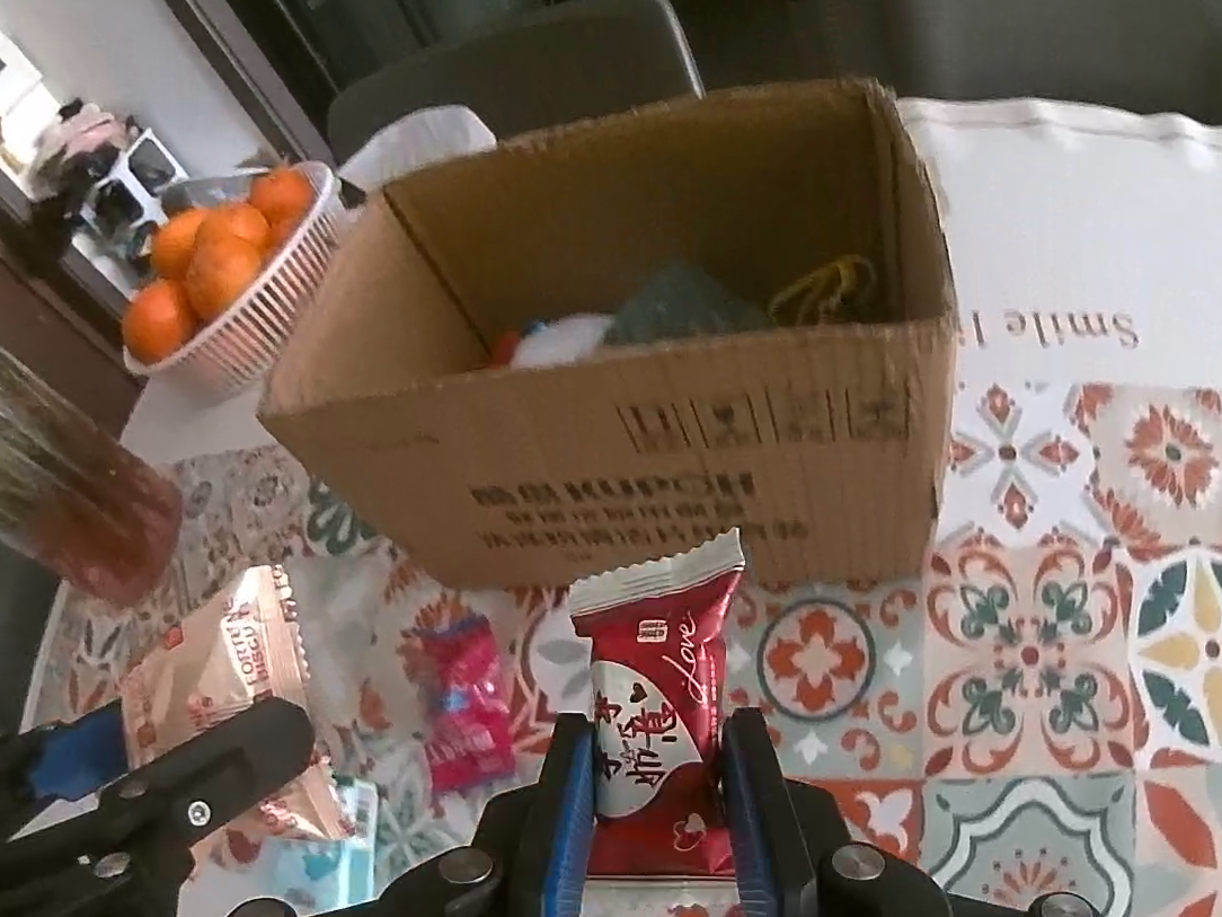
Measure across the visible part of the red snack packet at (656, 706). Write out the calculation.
True size ≈ 5.7 cm
Edges: (654, 875), (658, 560)
Size in pixels = √((658 − 654)² + (875 − 560)²) = 315 px
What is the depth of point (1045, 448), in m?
0.294
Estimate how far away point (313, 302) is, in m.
0.249
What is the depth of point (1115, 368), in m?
0.300
